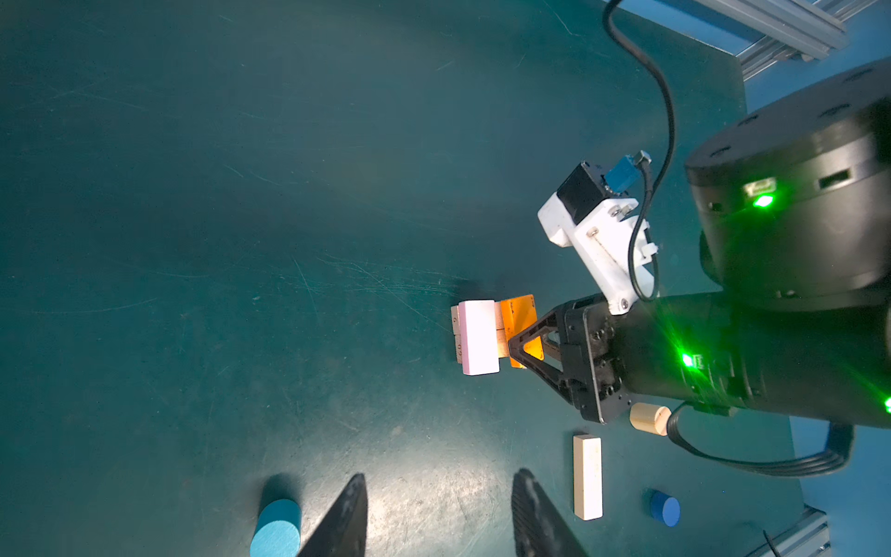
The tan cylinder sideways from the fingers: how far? Right 23.7 cm
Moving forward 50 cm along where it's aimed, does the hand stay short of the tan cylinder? No
